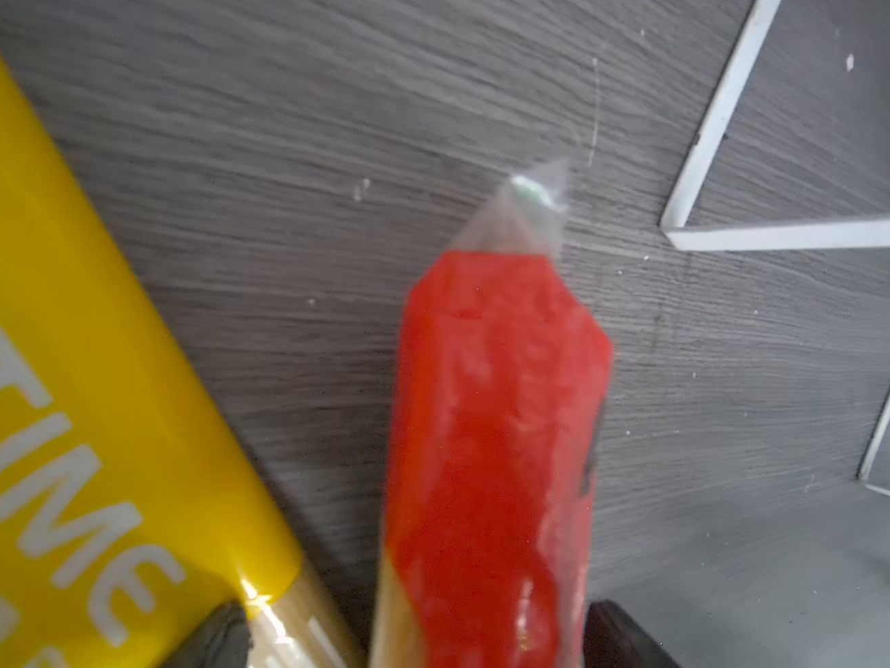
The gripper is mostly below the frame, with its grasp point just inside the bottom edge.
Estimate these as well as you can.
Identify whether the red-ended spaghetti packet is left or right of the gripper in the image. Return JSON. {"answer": "right"}
